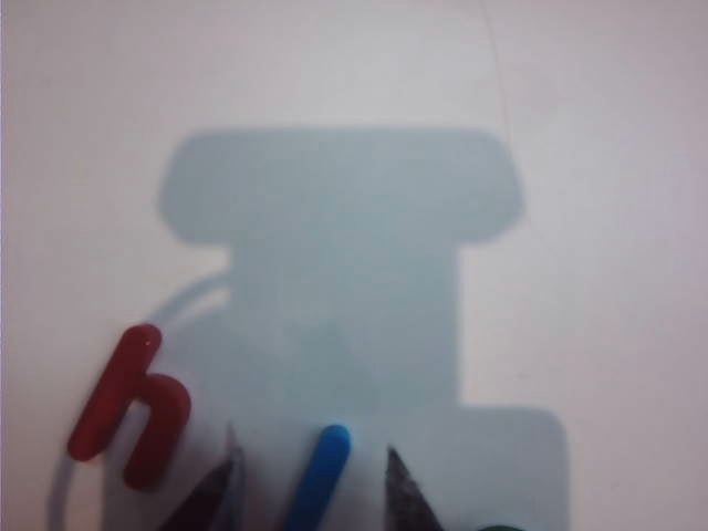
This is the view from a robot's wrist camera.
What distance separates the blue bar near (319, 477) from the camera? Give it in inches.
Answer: Roughly 4.2 inches
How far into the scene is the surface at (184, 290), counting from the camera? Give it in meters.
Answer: Roughly 0.112 meters
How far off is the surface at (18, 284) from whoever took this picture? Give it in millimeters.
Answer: Roughly 112 millimeters
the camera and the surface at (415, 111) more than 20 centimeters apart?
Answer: No
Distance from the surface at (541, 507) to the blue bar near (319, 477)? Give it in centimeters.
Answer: Roughly 4.8 centimeters
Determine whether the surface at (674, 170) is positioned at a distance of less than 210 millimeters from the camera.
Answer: Yes
